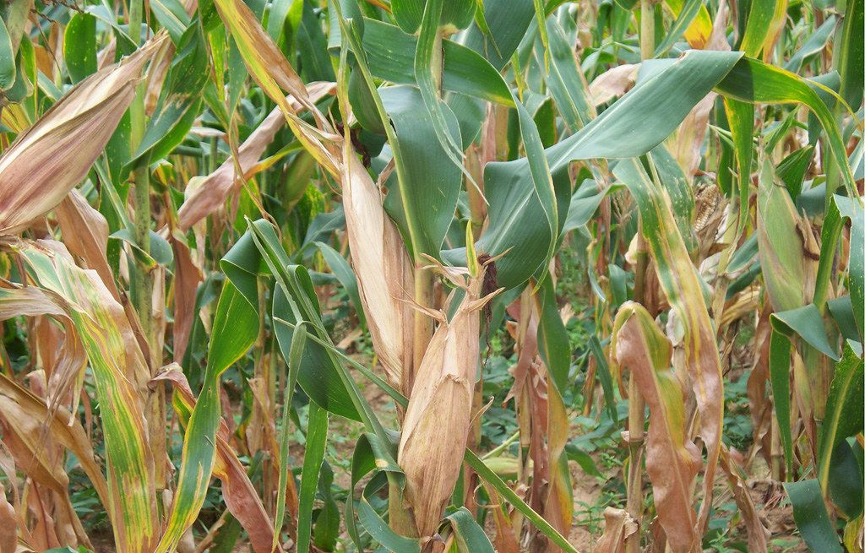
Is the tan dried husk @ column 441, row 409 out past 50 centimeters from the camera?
yes
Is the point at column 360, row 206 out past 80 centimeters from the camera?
yes
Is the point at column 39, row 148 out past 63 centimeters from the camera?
yes
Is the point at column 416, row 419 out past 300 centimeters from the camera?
no
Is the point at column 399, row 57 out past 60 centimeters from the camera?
yes
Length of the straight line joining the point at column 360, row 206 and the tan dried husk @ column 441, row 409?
~20.0 centimeters
